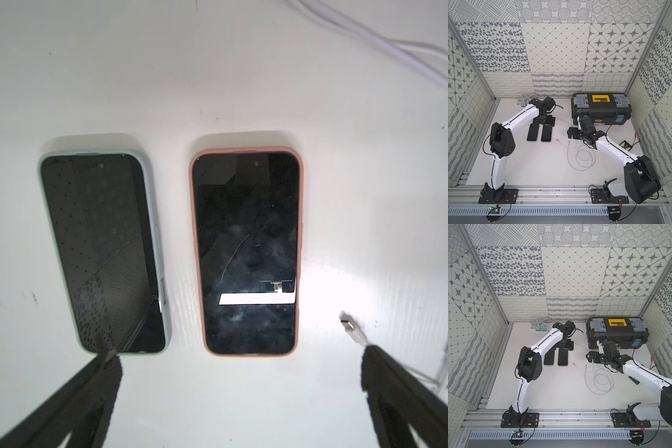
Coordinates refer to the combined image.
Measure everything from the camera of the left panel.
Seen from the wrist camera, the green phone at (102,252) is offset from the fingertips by ten centimetres to the left.
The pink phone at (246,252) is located eight centimetres from the end effector's fingertips.
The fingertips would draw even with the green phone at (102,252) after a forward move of nine centimetres.
